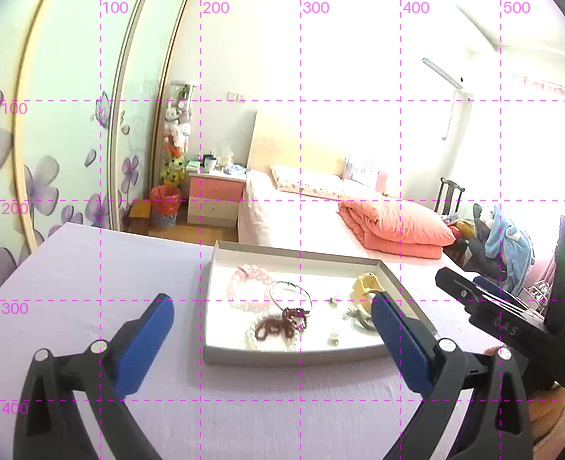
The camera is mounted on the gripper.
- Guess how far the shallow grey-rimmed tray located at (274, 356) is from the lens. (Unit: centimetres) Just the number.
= 22.1
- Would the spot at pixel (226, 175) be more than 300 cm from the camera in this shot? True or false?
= false
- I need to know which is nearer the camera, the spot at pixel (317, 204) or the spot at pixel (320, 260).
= spot at pixel (320, 260)
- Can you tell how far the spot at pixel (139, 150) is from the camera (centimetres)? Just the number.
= 153.5
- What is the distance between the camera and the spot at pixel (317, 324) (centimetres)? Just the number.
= 31.0
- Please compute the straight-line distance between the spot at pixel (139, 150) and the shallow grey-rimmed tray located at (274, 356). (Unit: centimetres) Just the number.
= 185.5
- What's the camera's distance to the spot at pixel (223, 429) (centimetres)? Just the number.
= 15.5
